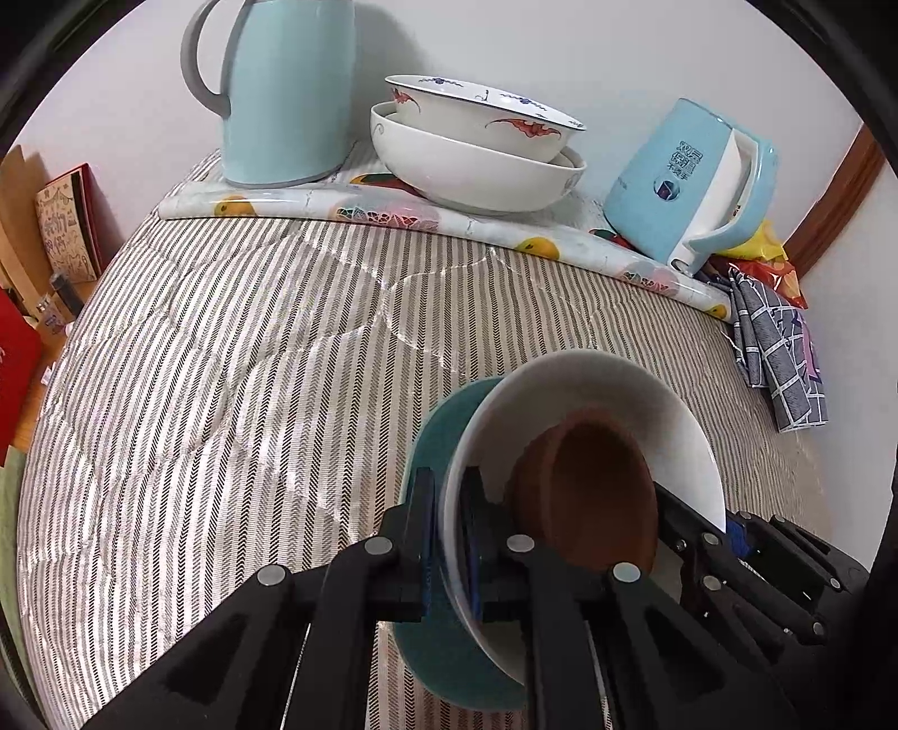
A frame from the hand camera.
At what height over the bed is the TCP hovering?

The drop is 32 millimeters.

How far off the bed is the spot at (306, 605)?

It's 76 millimeters up.

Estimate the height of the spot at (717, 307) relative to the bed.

It's 22 millimeters up.

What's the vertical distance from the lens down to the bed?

The camera is at 160 millimeters.

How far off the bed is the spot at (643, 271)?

Its height is 22 millimeters.

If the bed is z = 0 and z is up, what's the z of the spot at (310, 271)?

It's 0 millimeters up.

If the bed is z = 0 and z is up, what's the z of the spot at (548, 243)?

It's 18 millimeters up.

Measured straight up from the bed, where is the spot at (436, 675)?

It's 42 millimeters up.

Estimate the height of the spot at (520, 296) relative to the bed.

Its height is 0 millimeters.

